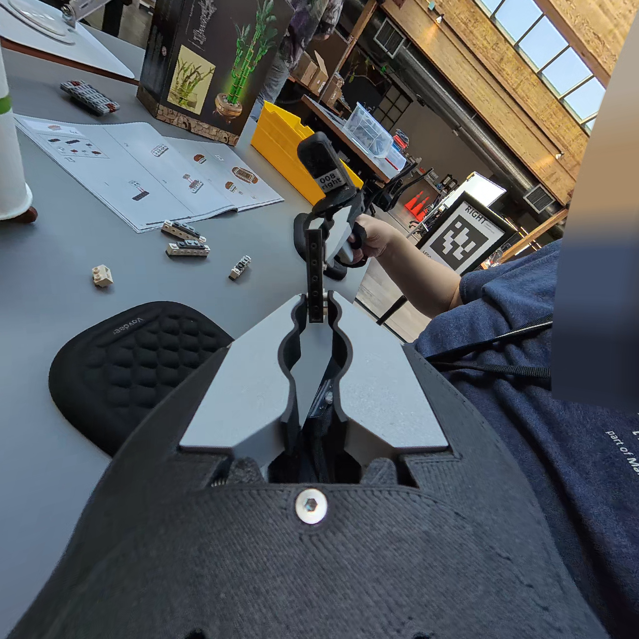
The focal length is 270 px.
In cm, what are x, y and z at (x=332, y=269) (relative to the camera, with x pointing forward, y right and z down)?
(51.5, 2.5, -9.6)

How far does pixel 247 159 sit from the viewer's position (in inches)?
24.87

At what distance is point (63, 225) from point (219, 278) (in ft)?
0.477

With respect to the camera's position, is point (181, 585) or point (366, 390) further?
point (366, 390)

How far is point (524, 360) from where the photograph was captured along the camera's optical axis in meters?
0.260

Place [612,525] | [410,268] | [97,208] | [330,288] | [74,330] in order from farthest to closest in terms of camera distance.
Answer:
[330,288]
[410,268]
[97,208]
[74,330]
[612,525]

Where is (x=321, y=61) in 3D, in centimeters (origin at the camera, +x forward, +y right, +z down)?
(381.8, 2.6, -367.1)

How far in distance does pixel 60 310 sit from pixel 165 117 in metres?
0.462

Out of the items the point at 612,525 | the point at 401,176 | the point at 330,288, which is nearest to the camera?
the point at 612,525

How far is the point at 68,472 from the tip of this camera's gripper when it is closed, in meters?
0.178

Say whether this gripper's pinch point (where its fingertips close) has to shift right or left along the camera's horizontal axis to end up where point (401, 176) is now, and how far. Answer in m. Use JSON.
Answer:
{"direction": "right", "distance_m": 0.565}

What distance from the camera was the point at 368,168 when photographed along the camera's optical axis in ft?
6.115

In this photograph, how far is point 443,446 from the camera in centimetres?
6.4

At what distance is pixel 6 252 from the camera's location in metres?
0.204

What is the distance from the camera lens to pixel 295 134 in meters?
0.655

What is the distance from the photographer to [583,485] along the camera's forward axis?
170 mm

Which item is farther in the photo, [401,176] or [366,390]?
[401,176]

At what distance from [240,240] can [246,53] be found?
14.69 inches

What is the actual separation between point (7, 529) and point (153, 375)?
0.096 m

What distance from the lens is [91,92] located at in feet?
1.217

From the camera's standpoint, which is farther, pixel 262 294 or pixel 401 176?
pixel 401 176

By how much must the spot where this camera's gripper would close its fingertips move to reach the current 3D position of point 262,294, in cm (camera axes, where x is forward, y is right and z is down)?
(21.4, -7.7, -2.0)

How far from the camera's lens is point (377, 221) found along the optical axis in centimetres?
41.2

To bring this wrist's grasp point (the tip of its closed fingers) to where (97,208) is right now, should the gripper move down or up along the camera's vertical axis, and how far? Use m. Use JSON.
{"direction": "up", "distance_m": 0.102}

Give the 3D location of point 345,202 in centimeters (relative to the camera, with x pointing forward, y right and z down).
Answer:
(37.9, 3.6, -16.6)

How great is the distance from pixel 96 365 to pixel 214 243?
0.759 ft

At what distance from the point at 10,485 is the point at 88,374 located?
62 mm
